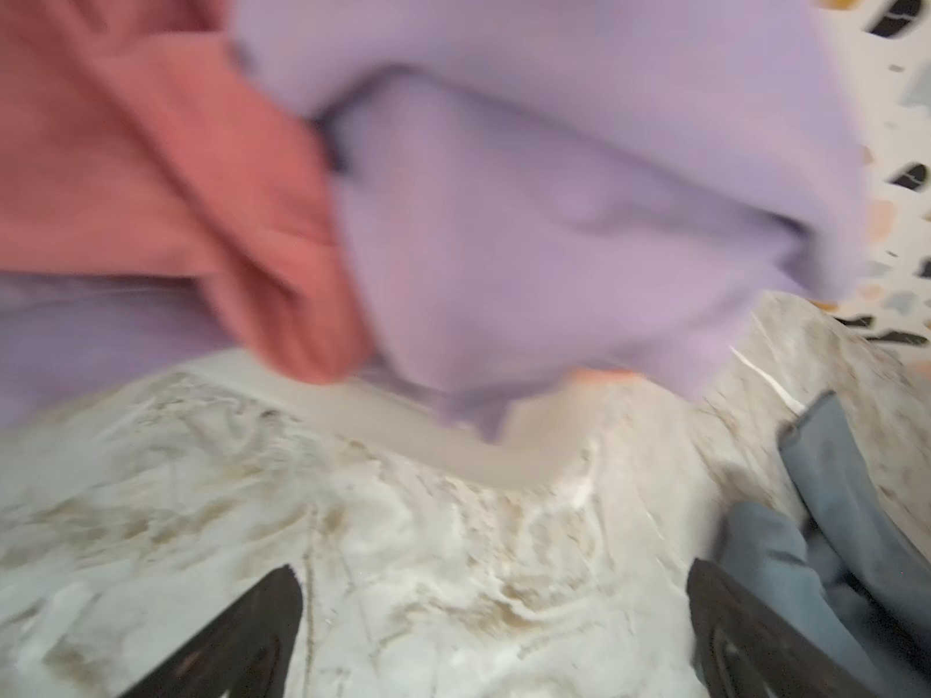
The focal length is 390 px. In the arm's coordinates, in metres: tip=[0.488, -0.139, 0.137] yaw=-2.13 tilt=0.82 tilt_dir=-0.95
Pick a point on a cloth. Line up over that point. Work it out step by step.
Cloth: at (919, 636)
Where the gripper would land: (401, 534)
Error right in the image ≈ 0.396 m
Error up in the image ≈ -0.085 m
Image right, in the arm's axes = (cos(yaw), sin(yaw)) = (cos(-2.13), sin(-2.13)) = (-0.531, -0.848)
Image up, in the arm's axes = (-sin(yaw), cos(yaw)) = (0.848, -0.531)
Move = error right × image right + error up × image up = 0.396 × (-0.531, -0.848) + (-0.085) × (0.848, -0.531) = (-0.282, -0.291) m
New position = tip + move = (0.488, -0.139) + (-0.282, -0.291) = (0.206, -0.430) m
Distance to move = √((-0.282)² + (-0.291)²) = 0.405 m
Lined up to begin with (within 0.02 m)? 0.405 ≥ 0.02, so no
